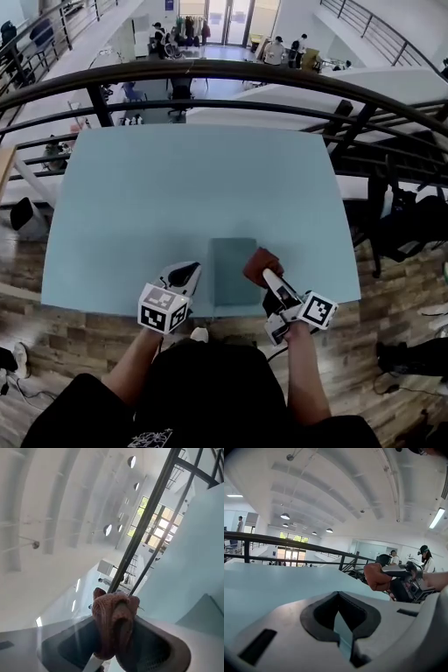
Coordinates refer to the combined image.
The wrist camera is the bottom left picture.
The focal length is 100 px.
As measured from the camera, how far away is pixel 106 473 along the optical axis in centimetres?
413.0

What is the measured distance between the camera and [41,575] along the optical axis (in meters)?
2.787

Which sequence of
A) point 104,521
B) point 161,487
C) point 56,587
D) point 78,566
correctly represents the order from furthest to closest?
point 104,521, point 78,566, point 56,587, point 161,487

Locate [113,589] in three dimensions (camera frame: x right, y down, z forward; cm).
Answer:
(1.0, 31.8, 104.2)

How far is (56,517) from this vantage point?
3.171 metres

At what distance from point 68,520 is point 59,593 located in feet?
9.513

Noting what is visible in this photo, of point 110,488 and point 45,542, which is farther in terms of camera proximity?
point 110,488

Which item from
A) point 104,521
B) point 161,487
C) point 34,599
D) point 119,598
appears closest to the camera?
point 119,598

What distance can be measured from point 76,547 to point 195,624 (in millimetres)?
5345

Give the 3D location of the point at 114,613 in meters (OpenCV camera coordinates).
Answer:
(0.003, 0.048, 0.082)

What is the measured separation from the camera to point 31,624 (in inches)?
64.25

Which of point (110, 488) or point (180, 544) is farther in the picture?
point (110, 488)

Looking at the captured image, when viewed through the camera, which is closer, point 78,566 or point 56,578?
point 56,578

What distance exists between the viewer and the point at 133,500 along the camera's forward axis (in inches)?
249.88

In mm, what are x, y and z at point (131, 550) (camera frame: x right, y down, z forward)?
(172, -86, 867)

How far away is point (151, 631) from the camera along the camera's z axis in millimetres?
63

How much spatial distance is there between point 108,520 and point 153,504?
617.7 centimetres

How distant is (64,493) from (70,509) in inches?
28.30

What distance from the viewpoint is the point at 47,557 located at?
358.1cm

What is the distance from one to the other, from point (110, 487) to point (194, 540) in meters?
6.068

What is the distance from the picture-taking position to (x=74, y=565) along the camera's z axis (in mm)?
3958

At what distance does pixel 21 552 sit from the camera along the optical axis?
2.426 meters

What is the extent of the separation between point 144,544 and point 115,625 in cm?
784.3
